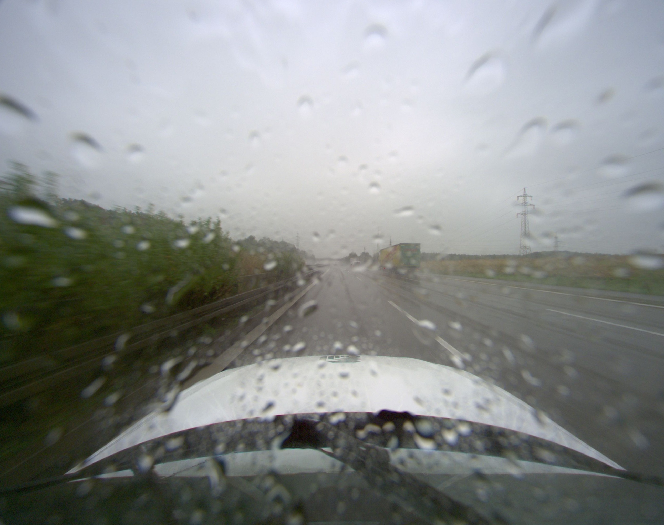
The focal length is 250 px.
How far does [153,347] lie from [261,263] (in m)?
6.60

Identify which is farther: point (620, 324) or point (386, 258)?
point (386, 258)

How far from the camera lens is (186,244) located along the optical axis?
172 inches

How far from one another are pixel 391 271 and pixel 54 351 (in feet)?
95.2

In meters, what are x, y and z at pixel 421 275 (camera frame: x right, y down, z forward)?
(10.06, 1.70, 29.40)

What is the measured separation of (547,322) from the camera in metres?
5.91

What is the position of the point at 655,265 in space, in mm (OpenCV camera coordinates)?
(19030, 278, 14820)

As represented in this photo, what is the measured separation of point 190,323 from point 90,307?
1733mm

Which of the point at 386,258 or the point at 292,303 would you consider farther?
the point at 386,258

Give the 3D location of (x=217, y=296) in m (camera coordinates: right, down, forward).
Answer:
(-2.24, 0.66, 4.68)

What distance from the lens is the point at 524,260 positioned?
2760cm

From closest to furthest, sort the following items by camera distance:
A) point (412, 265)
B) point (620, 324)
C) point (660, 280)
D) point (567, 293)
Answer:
point (620, 324) → point (567, 293) → point (660, 280) → point (412, 265)

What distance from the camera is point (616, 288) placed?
1290 centimetres

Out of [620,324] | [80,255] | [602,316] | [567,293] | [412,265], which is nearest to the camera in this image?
[80,255]

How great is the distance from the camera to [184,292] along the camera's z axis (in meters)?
3.93

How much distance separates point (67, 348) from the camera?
2.40 m

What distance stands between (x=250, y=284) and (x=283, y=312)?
81.6 inches

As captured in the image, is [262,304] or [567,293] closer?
[262,304]

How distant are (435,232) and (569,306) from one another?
21.8 metres

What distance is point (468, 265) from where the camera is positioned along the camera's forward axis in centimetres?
3479

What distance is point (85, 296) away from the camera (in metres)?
2.37

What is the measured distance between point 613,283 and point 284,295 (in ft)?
63.6

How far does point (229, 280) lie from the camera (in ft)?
16.2
